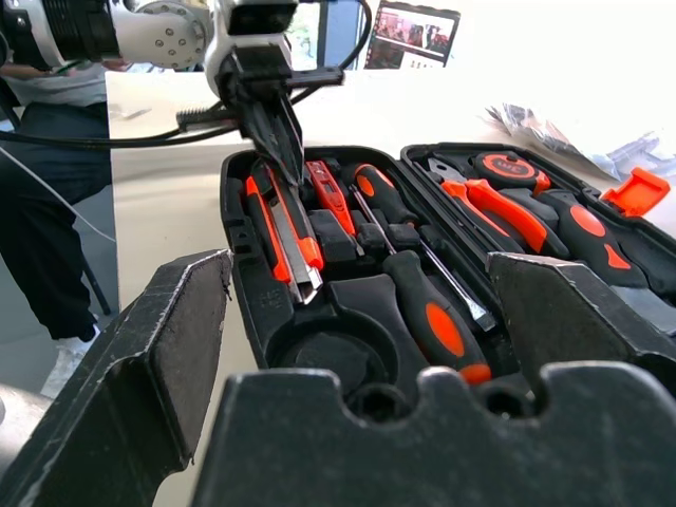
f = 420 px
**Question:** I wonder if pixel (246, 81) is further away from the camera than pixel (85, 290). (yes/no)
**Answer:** no

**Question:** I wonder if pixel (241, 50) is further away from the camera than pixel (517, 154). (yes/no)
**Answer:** no

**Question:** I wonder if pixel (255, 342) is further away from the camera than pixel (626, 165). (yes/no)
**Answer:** no

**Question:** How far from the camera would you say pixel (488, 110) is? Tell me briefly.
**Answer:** Roughly 561 mm.

